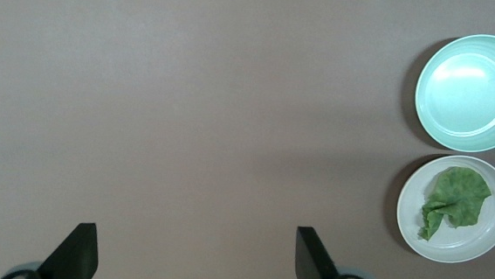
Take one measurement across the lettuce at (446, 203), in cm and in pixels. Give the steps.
Real span ≈ 9.6 cm
Endpoints: (429, 194), (478, 220)
Apparent span = √((478 - 429)² + (220 - 194)²) = 55 px
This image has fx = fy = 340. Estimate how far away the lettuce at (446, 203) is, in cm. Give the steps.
Depth = focal length · real span / apparent span = 340 · 9.6 / 55 = 59.3 cm
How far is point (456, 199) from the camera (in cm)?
60.1
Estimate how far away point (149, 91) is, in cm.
61.0
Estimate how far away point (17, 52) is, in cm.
60.8
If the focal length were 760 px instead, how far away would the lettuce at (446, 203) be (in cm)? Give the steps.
Depth = focal length · real span / apparent span = 760 · 9.6 / 55 = 132.7 cm
